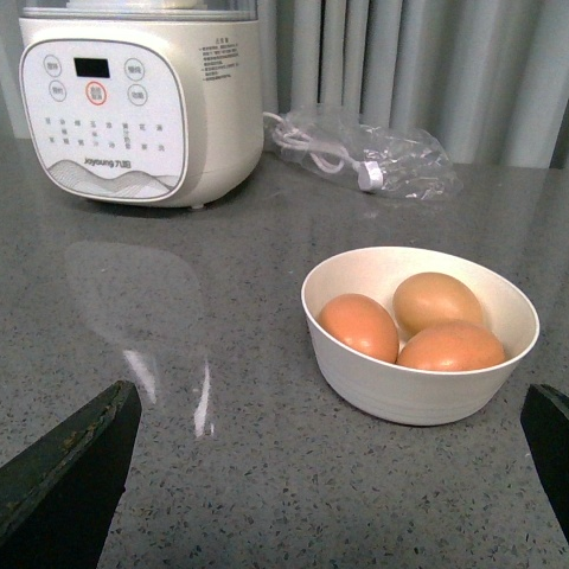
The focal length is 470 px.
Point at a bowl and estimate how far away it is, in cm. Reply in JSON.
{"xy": [397, 394], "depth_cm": 20.8}
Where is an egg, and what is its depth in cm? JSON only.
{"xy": [352, 317], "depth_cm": 23.7}
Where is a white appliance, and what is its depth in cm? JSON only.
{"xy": [142, 89], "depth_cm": 37.2}
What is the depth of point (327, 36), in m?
0.573
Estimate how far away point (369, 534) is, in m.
0.180
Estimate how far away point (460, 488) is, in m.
0.198
